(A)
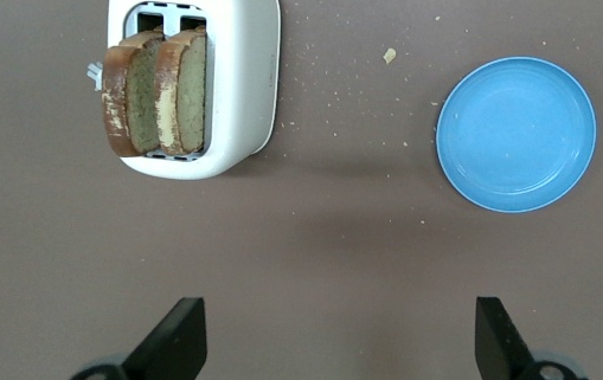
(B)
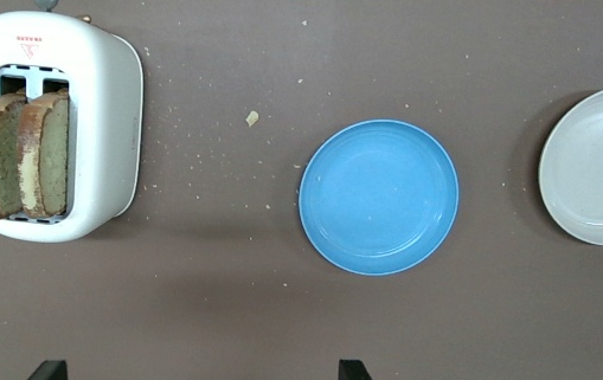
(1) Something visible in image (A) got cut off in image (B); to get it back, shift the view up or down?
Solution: down
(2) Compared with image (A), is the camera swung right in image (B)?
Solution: yes
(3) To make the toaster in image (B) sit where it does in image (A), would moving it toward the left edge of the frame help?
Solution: no
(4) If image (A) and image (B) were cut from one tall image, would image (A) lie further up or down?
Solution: down
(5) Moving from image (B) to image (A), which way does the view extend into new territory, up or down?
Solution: down
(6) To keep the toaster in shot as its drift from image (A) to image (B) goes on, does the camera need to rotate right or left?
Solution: left
